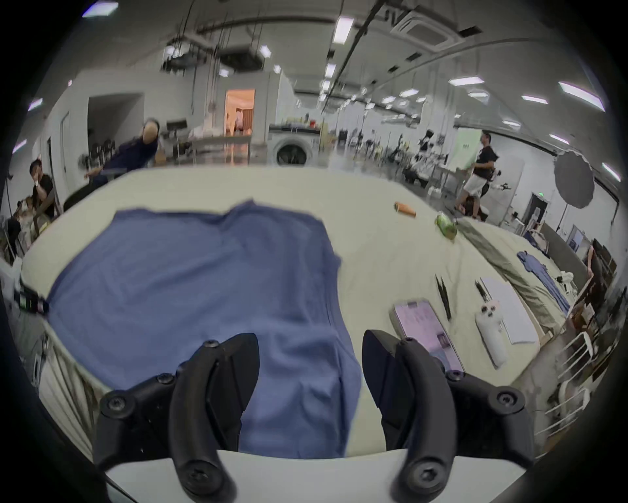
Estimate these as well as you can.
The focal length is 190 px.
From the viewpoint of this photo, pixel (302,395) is 15.8 cm away.
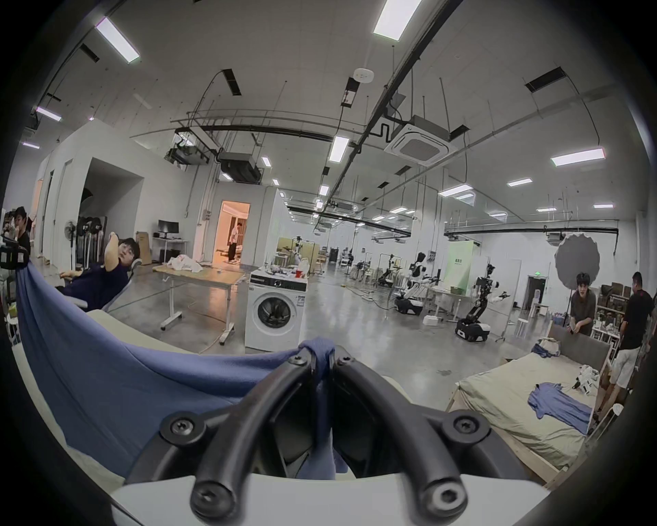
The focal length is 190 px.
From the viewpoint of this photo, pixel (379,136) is 328.8 cm away.
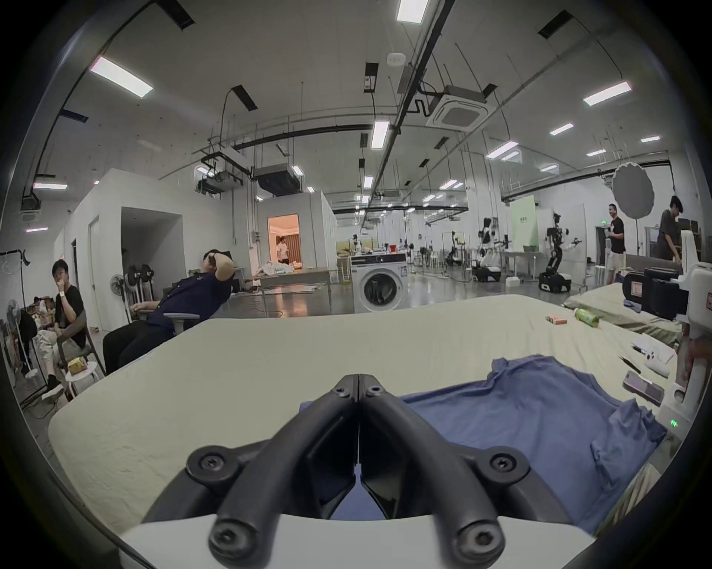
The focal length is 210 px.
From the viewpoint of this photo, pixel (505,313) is 83.0 cm away.
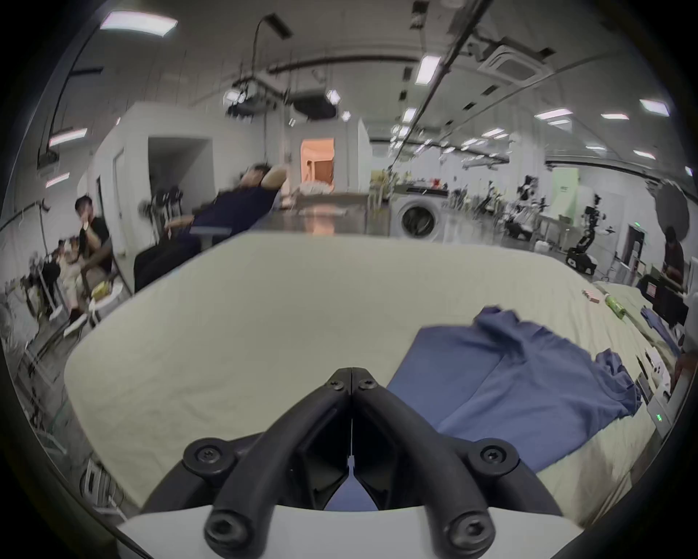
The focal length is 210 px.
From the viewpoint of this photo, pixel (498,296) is 50.4 cm away.
